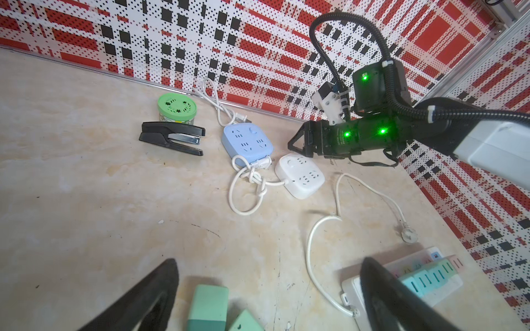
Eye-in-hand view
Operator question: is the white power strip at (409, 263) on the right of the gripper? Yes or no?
Yes.
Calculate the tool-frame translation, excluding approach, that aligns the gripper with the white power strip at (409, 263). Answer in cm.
Right 28.0 centimetres and down 24.3 centimetres.
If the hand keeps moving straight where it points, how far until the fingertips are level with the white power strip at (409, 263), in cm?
18.1 centimetres.
